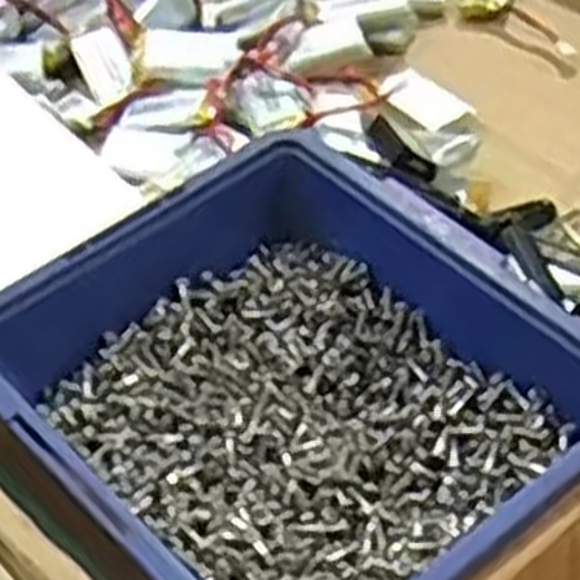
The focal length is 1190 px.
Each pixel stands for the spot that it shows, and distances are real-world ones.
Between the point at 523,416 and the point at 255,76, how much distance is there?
20.1 cm

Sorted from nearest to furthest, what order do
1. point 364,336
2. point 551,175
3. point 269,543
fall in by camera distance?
point 269,543 → point 364,336 → point 551,175

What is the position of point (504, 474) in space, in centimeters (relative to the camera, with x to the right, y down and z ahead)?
(5.3, 4.6, 29.2)

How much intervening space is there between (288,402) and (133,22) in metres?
0.22

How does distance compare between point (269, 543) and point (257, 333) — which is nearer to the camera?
point (269, 543)

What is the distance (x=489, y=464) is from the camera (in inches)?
11.63

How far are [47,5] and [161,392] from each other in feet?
0.76

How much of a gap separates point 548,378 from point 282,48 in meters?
0.21

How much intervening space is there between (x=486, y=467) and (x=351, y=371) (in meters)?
0.05

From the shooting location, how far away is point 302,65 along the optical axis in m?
0.46

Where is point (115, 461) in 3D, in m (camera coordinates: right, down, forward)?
(-0.045, 0.044, 0.303)

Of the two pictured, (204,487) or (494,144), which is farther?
(494,144)

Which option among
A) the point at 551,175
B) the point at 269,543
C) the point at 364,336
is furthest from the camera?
the point at 551,175

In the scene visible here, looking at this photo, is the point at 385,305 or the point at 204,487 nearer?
the point at 204,487

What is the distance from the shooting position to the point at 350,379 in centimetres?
32.7

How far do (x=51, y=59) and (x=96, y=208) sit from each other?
0.09 meters

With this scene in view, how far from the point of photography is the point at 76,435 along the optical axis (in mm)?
308

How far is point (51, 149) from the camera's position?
0.44 m

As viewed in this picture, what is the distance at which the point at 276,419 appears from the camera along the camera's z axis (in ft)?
1.05

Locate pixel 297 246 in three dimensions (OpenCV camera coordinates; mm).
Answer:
(2, -12, 345)

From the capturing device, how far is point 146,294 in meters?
0.33

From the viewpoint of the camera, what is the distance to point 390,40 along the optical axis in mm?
482

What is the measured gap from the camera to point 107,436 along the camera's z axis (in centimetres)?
30.9
